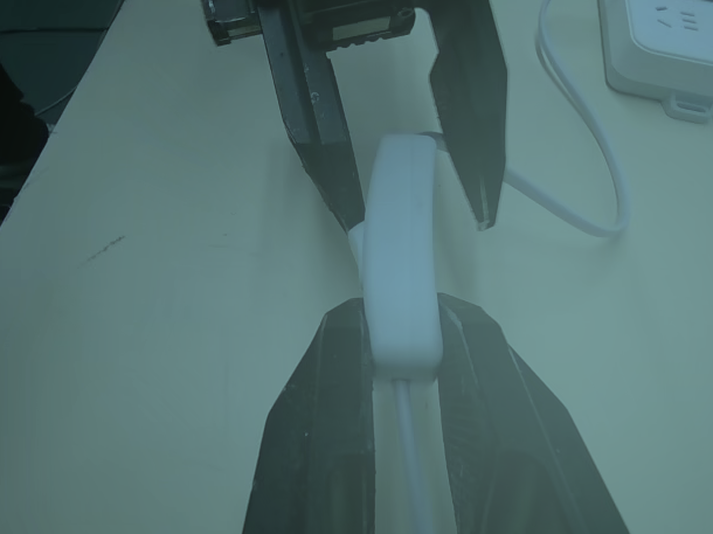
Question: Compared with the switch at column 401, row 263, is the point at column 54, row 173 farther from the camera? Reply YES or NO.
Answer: YES

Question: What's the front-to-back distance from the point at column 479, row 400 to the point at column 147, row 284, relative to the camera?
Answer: Roughly 10.4 cm

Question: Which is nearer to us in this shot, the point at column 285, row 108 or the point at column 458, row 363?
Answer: The point at column 458, row 363

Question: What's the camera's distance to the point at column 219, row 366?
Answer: Roughly 15.7 cm

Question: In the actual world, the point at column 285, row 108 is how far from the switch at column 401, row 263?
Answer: Roughly 6.1 cm

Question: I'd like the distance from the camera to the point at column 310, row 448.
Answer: Roughly 6.0 cm

